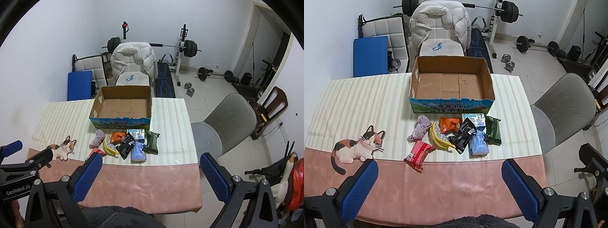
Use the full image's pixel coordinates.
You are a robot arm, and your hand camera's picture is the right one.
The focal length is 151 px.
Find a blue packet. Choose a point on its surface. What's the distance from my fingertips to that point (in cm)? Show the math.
Where the fingertips would meet: pixel (439, 155), depth ≈ 13.1 cm
Blue packet: pixel (478, 143), depth ≈ 53.1 cm
Forward = object depth - fingertip depth = 53.1 - 13.1 = 40.0 cm
Right of the fingertips ≈ 14.1 cm
Down from the fingertips ≈ 6.8 cm
Total distance = √(forward² + right² + down²) = √(40.0² + 14.1² + 6.8²) = 43.0 cm
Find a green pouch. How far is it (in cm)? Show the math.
Pixel: (492, 130)
Edges: (492, 144), (493, 117)
Apparent size = √((493 - 492)² + (144 - 117)²) = 27 px
Physical size ≈ 10.6 cm
Depth = focal length × physical size / apparent size = 151 × 10.6 / 27 = 59.3 cm
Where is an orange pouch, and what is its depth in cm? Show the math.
Pixel: (450, 123)
Edges: (438, 124), (459, 125)
Apparent size = √((459 - 438)² + (125 - 124)²) = 21 px
Physical size ≈ 8.3 cm
Depth = focal length × physical size / apparent size = 151 × 8.3 / 21 = 59.7 cm
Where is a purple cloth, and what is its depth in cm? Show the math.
Pixel: (420, 129)
Edges: (414, 141), (426, 116)
Apparent size = √((426 - 414)² + (141 - 116)²) = 28 px
Physical size ≈ 10.9 cm
Depth = focal length × physical size / apparent size = 151 × 10.9 / 28 = 58.8 cm
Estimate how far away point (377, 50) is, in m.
1.027
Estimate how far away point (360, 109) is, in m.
0.647
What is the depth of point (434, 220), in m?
0.432
